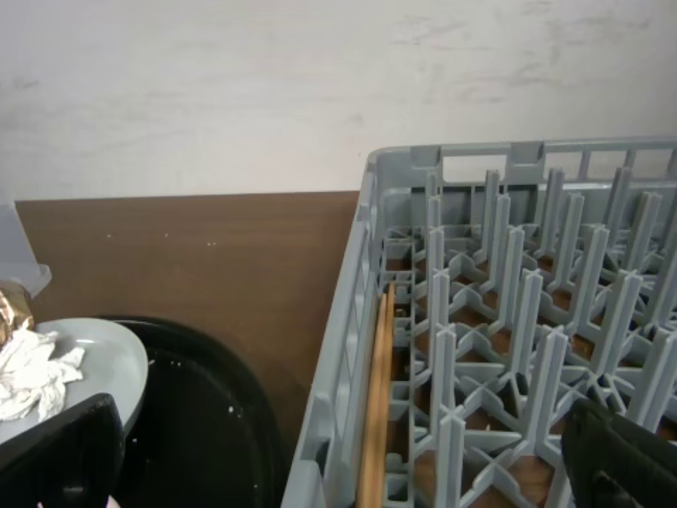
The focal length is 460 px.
- how much left or right till im lined up with the plate located at (116, 364)
Report lengths in millimeters.
- I'd say 169 mm left.
- how far is the plate located at (116, 364) in front of gripper along the direction its pointing
Report lengths in millimeters.
- I'd say 208 mm.
